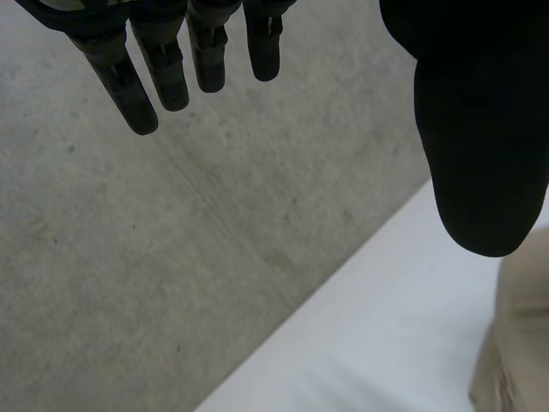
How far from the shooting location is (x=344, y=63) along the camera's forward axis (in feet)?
2.526

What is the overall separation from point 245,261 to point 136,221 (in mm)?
210

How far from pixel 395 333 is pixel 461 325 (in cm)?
7.9

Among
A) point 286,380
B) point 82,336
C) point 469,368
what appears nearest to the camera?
point 469,368

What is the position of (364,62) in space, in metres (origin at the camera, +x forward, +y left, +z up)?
(0.787, -0.208, 0.345)

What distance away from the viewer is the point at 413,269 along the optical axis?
1.593ft

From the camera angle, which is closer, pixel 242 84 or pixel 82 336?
pixel 82 336

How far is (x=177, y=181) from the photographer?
62.5cm

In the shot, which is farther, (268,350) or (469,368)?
(268,350)

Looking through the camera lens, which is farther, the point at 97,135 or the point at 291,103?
the point at 291,103

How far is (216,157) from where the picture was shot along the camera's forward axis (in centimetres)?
65.3

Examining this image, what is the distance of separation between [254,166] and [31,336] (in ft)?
1.543

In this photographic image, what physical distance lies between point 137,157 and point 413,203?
569mm

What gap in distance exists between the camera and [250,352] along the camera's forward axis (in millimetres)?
625

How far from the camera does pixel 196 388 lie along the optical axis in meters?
0.590

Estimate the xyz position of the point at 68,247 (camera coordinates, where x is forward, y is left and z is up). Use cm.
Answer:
(55.7, 34.5, -6.5)

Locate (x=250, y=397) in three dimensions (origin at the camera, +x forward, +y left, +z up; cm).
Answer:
(48.8, 3.6, -27.5)

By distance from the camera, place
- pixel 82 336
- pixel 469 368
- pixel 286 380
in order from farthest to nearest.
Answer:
pixel 82 336
pixel 286 380
pixel 469 368

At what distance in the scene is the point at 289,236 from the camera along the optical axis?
2.226 ft

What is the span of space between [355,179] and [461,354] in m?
0.480

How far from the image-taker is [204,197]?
25.06 inches

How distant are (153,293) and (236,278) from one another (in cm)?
14.8

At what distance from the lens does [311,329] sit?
54.6 cm
